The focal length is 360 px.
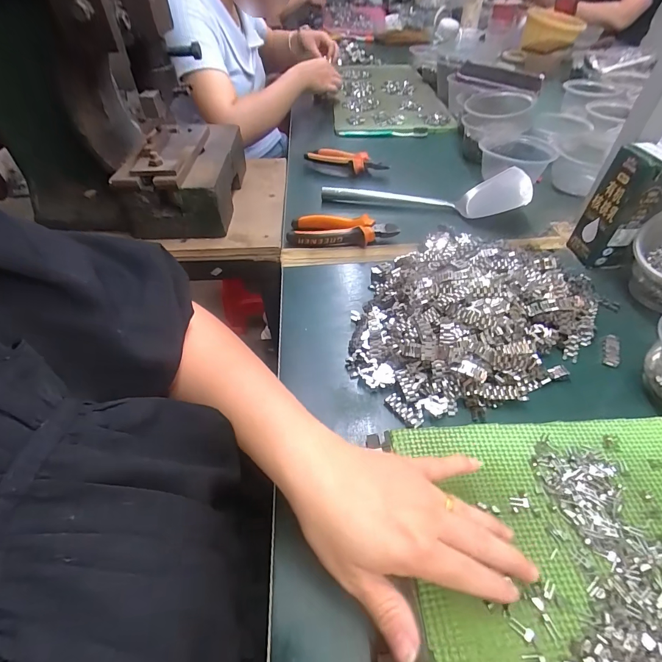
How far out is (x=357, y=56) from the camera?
1.272 meters

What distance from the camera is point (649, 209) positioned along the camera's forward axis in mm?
409

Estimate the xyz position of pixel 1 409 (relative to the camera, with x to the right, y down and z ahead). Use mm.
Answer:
(-135, 32, 149)

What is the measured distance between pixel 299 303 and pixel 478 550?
0.991ft

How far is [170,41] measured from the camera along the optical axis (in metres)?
0.492

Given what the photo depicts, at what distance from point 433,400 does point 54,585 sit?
275mm

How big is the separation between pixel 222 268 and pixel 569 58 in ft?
4.129

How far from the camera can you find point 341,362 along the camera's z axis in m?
0.373

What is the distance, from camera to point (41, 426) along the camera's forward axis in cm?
15.9

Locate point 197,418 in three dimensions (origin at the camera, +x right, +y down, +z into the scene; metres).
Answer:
(-0.088, 0.058, 0.239)

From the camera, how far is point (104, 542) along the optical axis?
0.154m

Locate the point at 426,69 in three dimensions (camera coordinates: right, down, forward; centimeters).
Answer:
(28.0, -76.9, 106.4)

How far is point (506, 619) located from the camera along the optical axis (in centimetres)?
22.7

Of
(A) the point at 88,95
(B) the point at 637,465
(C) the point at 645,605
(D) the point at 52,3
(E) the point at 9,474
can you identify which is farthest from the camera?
(A) the point at 88,95

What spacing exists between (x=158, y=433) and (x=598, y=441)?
33.9 cm

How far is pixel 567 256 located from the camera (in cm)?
49.2

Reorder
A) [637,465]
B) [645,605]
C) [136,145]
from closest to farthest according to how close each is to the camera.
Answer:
1. [645,605]
2. [637,465]
3. [136,145]

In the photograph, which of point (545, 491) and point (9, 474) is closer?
point (9, 474)

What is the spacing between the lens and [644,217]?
415 millimetres

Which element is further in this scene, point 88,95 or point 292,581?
point 88,95

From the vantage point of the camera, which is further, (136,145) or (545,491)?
(136,145)

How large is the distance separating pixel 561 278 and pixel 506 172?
0.234m

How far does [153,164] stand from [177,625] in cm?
51.7
